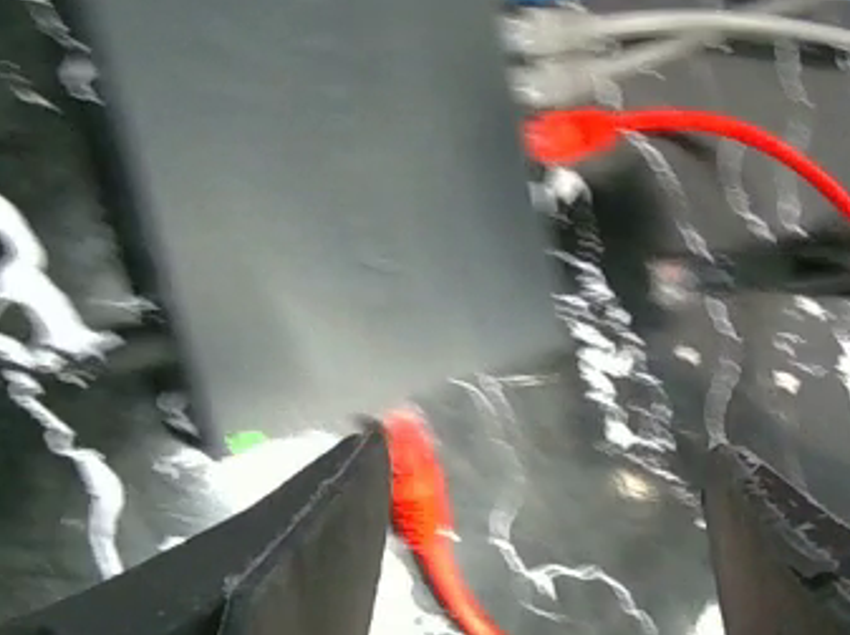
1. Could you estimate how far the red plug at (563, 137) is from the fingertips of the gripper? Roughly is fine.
15 cm
